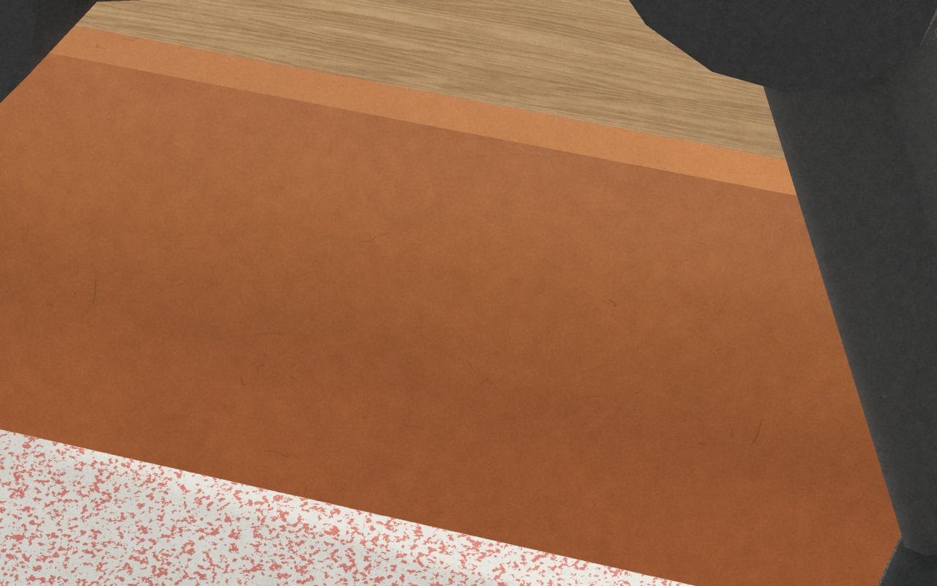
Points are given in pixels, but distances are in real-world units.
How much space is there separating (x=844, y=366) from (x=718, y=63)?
1.239ft

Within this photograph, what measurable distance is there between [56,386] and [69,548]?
0.650 ft

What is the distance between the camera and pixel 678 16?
0.73 meters

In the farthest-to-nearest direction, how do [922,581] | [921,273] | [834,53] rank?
[922,581]
[921,273]
[834,53]

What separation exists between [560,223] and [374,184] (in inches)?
3.09

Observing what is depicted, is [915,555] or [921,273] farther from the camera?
[915,555]

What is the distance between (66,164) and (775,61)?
0.49 m

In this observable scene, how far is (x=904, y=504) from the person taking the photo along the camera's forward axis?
845 mm

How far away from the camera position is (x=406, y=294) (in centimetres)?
113.9

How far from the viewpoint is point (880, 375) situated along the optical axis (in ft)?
2.65

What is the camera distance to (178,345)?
1.20 metres

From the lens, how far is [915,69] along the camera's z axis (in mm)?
736

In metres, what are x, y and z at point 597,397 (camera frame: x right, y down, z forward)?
(0.054, 0.044, 1.145)

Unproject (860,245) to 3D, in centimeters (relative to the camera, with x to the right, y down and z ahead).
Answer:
(11.2, -1.4, 77.6)

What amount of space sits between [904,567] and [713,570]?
34.1cm

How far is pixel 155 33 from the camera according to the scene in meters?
2.72

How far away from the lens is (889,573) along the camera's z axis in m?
0.86

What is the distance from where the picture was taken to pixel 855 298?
31.23 inches

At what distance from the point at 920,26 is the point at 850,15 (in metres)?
0.02

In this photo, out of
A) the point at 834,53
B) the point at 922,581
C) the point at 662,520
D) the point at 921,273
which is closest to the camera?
the point at 834,53

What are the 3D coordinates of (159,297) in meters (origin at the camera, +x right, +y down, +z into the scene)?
(-0.135, 0.002, 1.186)

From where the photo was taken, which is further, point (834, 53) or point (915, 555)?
point (915, 555)

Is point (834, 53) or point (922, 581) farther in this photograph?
point (922, 581)
